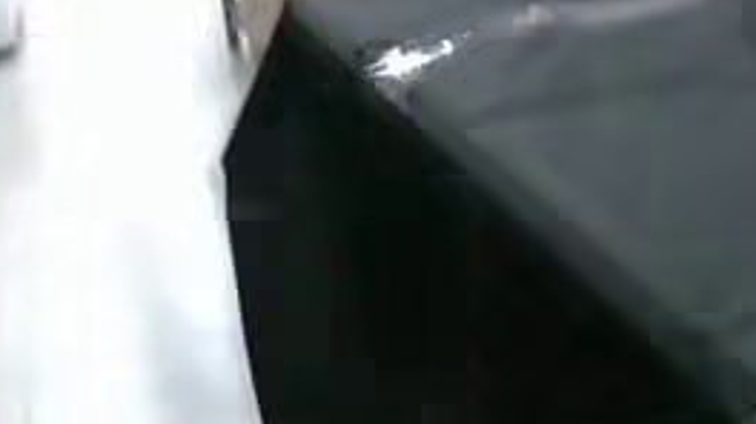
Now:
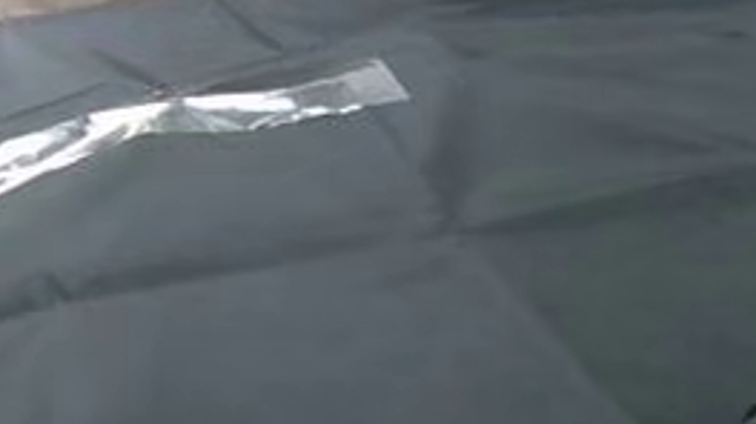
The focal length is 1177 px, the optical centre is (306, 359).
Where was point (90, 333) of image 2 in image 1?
[561, 113]
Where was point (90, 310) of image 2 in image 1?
[552, 105]
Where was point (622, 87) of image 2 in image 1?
out of view
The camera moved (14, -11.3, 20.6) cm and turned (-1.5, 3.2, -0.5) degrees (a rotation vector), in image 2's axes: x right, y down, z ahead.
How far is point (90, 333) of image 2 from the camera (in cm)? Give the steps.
Match in image 1: (561, 113)
Lens distortion: small
With the camera's turn undone = (561, 113) rotated by (1.5, -3.2, 0.5) degrees = (496, 85)
Parallax in x = 496 - 90 = 406 px
Pixels from centre = 496 - 306 = 190 px
Depth = (focal length * move right - pixels from centre * move ahead) / parallax = (1177 * 14 - 190 * 20.6) / 406 = (16478 - 3914) / 406 = 12564 / 406 = 30.9 cm
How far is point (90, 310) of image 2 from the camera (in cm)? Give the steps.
Match in image 1: (552, 105)
Lens distortion: small
With the camera's turn undone = (552, 105) rotated by (1.5, -3.2, 0.5) degrees = (488, 77)
Parallax in x = 488 - 90 = 398 px
Pixels from centre = 488 - 306 = 182 px
Depth = (focal length * move right - pixels from centre * move ahead) / parallax = (1177 * 14 - 182 * 20.6) / 398 = (16478 - 3749.2) / 398 = 12728.8 / 398 = 32.0 cm
